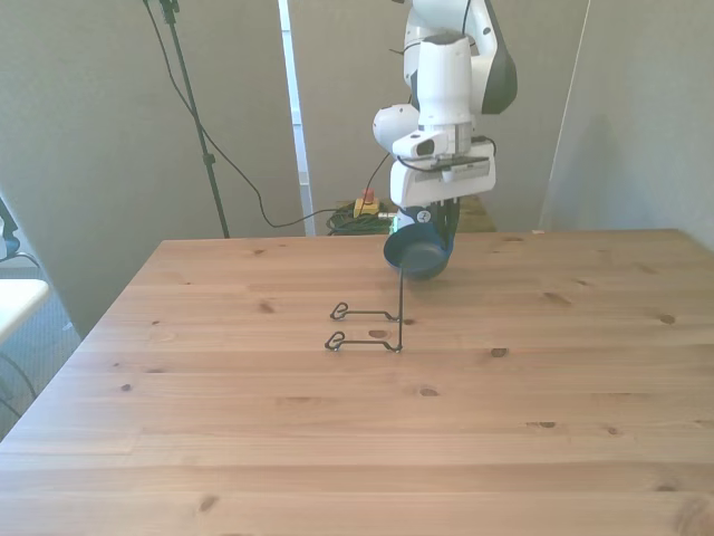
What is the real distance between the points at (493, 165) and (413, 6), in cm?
35.5
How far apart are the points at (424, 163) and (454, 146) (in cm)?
5.4
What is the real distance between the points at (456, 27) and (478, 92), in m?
0.19
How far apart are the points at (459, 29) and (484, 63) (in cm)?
15.9
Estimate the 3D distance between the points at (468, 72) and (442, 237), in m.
0.27
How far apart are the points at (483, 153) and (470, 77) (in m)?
0.13
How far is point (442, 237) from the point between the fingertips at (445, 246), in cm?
2.4
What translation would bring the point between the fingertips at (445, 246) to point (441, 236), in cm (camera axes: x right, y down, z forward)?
-1.1, -1.7, -1.4
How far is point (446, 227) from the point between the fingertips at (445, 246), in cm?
4.2
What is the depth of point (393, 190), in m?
0.73
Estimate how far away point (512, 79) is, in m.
0.73
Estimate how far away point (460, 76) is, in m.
0.66
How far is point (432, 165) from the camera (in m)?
0.71
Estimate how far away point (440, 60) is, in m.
0.65
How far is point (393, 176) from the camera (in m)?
0.72
